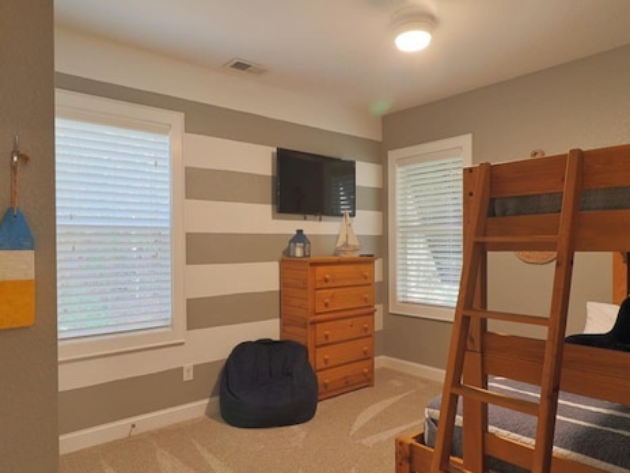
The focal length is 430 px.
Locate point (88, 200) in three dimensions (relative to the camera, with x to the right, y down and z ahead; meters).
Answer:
(-1.44, -0.23, 2.77)

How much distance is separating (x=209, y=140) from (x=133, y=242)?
3.10 ft

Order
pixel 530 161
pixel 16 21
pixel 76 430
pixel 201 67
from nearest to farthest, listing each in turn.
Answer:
pixel 16 21, pixel 530 161, pixel 76 430, pixel 201 67

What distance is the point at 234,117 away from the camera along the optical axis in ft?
11.2

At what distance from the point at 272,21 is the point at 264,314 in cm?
214

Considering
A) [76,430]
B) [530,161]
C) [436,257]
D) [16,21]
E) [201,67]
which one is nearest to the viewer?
[16,21]

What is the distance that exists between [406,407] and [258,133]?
97.1 inches

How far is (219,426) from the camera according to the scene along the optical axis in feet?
9.72

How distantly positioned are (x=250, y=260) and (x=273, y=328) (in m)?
0.62

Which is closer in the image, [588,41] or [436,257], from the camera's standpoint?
[588,41]

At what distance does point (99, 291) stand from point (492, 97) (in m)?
3.35

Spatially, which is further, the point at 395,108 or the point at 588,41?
the point at 395,108

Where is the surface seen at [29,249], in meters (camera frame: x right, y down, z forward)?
(-0.82, 0.04, 1.23)

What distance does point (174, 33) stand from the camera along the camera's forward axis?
274 centimetres

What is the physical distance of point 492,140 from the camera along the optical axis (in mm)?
3647

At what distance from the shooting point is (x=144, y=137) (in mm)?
2999

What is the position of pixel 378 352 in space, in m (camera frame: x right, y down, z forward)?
(0.65, 1.20, 4.39)

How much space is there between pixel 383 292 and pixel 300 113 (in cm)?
196

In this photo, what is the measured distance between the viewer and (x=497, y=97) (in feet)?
11.9

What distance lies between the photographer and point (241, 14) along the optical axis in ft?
8.28

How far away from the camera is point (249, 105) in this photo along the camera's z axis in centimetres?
353

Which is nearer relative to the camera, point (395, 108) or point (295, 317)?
point (295, 317)

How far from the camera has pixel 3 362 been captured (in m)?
1.21
